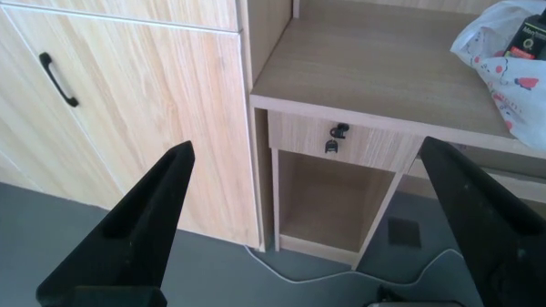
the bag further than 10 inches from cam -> Yes.
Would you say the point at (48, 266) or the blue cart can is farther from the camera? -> I'd need a view that shows the blue cart can, and this one doesn't.
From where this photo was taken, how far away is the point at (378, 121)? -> Roughly 20.0 inches.
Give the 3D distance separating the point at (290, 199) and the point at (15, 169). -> That's roughly 39.2 inches.
